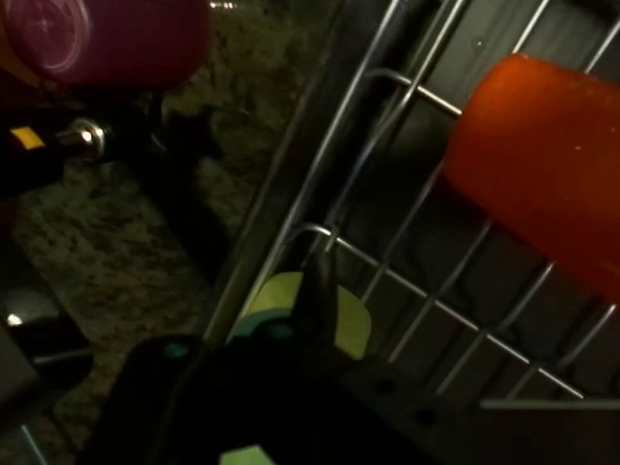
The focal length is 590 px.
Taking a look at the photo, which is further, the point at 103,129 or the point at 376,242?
the point at 376,242

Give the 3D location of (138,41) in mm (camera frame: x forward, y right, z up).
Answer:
(312, -87, 99)

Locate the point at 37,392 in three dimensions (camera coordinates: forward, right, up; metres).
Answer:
(0.185, -0.079, -0.047)

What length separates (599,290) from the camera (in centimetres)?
19.8

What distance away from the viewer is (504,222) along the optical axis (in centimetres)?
21.6

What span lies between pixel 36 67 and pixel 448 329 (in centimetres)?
24.9

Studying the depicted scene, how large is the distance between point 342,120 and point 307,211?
66 millimetres

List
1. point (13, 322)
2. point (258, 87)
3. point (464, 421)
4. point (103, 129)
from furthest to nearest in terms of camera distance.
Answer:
point (258, 87)
point (103, 129)
point (13, 322)
point (464, 421)

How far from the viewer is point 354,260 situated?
12.45 inches

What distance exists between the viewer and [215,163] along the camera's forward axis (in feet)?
1.27

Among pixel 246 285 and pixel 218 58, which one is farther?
pixel 218 58

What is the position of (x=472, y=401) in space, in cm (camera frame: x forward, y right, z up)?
(32.0, 9.1, -9.4)

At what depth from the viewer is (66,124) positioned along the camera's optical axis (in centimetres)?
27.0

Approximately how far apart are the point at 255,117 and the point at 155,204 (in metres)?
0.11

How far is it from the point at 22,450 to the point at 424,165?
0.49 m

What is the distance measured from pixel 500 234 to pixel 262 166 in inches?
6.22

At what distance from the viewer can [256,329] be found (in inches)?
4.67

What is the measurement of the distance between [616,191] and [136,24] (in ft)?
0.81

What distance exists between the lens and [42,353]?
187mm

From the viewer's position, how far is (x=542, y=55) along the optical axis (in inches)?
10.06

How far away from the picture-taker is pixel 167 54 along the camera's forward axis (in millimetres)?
335

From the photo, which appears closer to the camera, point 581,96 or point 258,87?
point 581,96

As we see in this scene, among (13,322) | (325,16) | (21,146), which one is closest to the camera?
(13,322)
